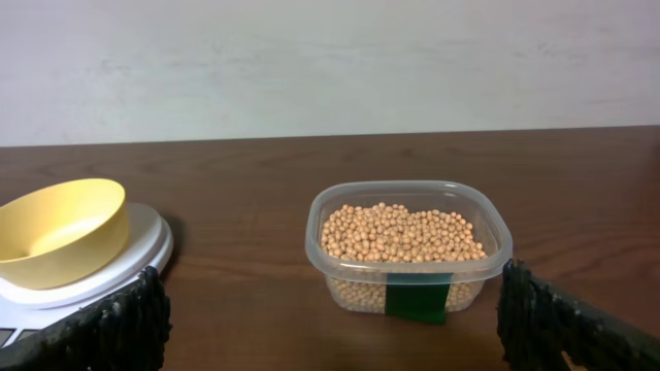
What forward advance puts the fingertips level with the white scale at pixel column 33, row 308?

13.2 cm.

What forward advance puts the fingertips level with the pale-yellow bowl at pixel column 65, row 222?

21.5 cm.

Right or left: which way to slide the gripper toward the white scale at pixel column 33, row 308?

Left.

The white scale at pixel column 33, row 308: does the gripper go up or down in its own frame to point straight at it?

Down.

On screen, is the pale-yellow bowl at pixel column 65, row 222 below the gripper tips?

No.

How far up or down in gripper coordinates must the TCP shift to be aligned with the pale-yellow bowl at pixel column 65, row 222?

10.3 cm down.

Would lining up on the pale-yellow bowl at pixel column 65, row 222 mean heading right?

No.

